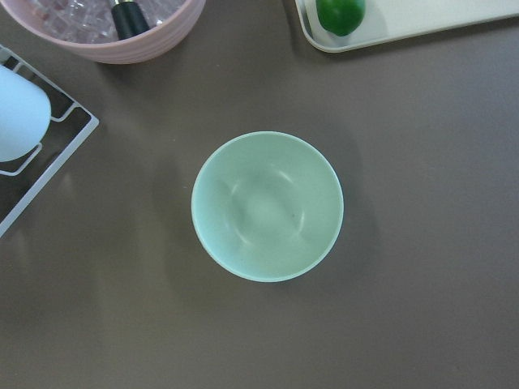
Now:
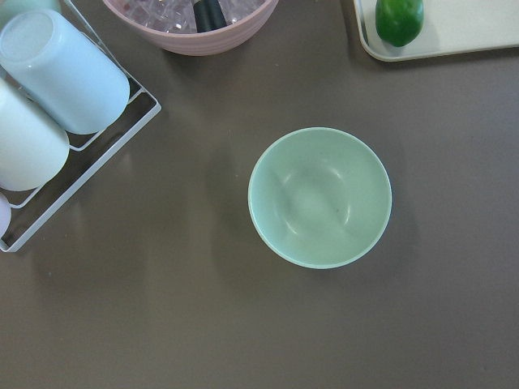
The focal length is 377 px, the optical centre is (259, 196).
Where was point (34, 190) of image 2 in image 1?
out of view
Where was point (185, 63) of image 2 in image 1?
[120, 72]
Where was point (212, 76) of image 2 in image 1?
[150, 83]
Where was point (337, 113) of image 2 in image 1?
[285, 111]
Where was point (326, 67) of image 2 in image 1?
[270, 64]
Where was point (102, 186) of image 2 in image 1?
[42, 212]
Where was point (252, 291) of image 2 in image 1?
[210, 308]
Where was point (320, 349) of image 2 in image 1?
[285, 363]
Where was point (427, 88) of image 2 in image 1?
[378, 77]
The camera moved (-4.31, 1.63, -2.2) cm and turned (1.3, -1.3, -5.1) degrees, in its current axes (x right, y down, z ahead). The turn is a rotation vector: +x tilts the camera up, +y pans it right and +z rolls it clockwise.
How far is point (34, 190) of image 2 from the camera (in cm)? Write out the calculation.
Match in image 1: out of view, so can't triangulate
Depth by eye: about 41.2 cm
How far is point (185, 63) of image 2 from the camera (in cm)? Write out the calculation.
Match in image 1: (120, 72)
Lens distortion: small
With the camera's turn undone = (120, 72) rotated by (-1.3, 1.3, 5.1) degrees = (142, 71)
Shift in x = 142 - 185 = -43 px
Pixels from centre = 142 - 259 = -117 px
Depth = (focal length * move right - pixels from centre * move ahead) / shift = (377 * (-4.31) - (-117) * (-2.2)) / (-43) = (-1624.87 - 257.4) / (-43) = -1882.27 / (-43) = 43.8 cm
